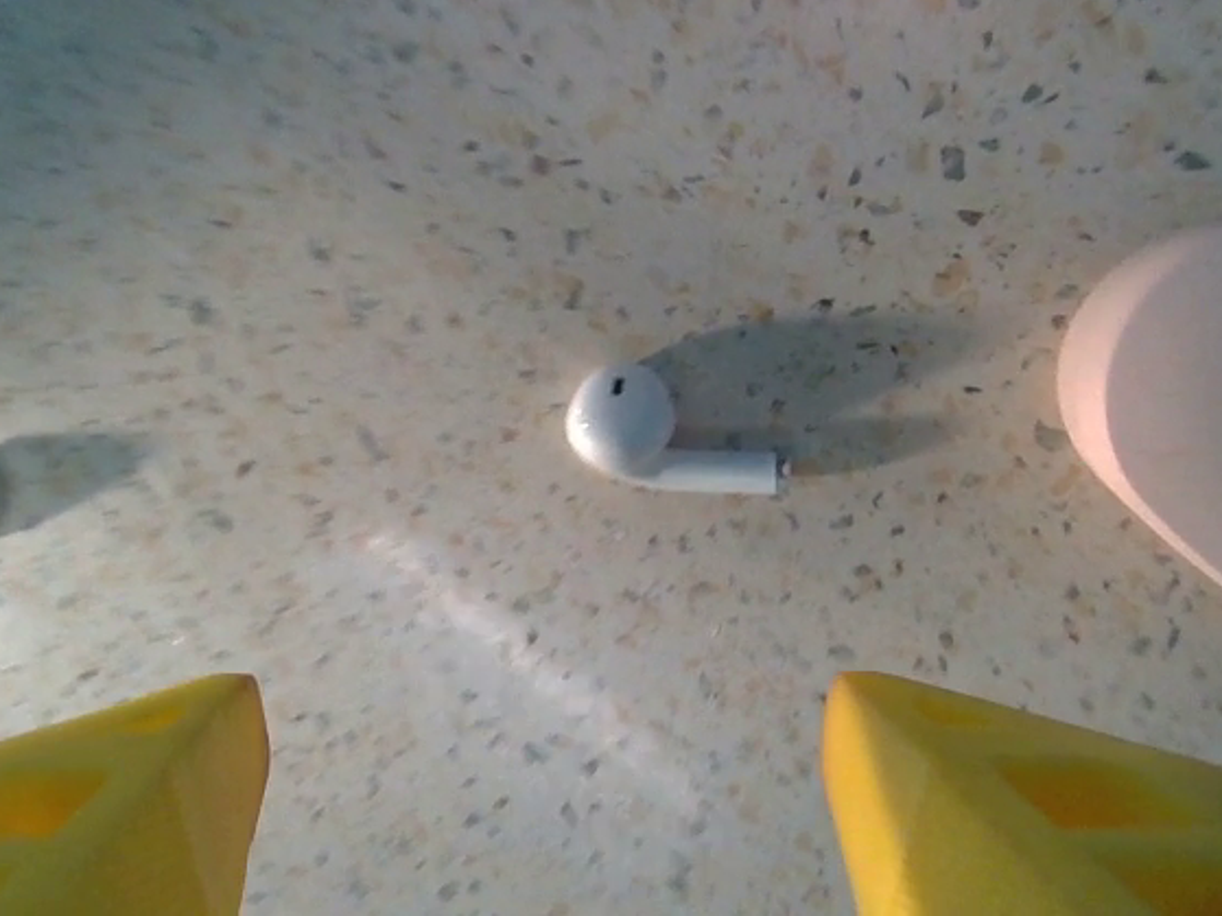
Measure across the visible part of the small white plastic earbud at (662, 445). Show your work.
Actual size ≈ 2.8 cm
Edge pixels: (578, 389), (734, 494)
Size in pixels = √((734 - 578)² + (494 - 389)²) = 188 px
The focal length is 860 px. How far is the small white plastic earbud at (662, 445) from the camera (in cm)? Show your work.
Depth = focal length · actual size / size in pixels = 860 · 2.8 / 188 = 12.8 cm
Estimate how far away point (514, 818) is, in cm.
15.0
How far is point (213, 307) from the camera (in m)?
0.15
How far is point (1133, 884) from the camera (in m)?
0.06
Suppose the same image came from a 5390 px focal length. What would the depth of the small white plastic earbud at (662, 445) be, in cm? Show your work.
Depth = focal length · actual size / size in pixels = 5390 · 2.8 / 188 = 80.3 cm
